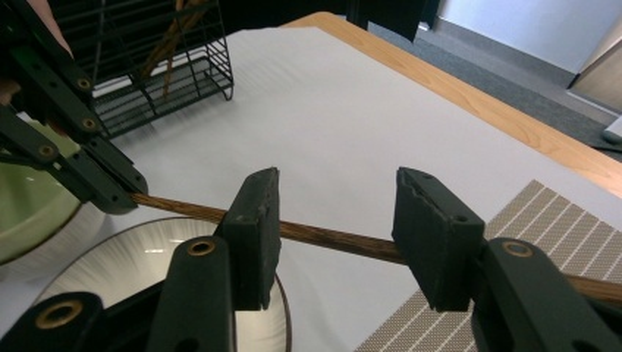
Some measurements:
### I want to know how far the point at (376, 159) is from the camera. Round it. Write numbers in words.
thirty-five centimetres

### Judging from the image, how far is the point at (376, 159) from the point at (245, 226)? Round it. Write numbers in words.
twenty-nine centimetres

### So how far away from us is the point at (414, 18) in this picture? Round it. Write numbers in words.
one hundred thirty-three centimetres

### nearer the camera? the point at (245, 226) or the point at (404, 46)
the point at (245, 226)

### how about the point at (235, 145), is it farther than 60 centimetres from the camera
no

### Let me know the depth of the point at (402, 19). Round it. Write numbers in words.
one hundred thirty-eight centimetres

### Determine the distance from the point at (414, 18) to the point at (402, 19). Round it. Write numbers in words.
six centimetres

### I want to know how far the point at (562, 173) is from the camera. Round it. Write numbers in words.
thirty-three centimetres

